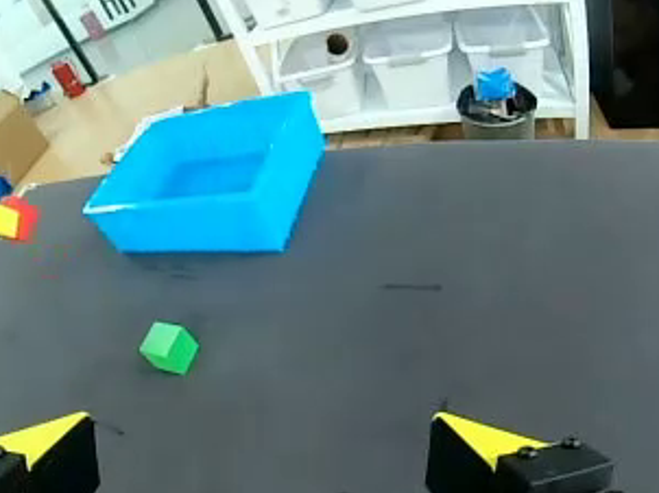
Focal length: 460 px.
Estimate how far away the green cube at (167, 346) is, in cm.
38.0
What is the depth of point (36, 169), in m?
3.140
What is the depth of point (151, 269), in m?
0.474
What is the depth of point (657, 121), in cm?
119.3
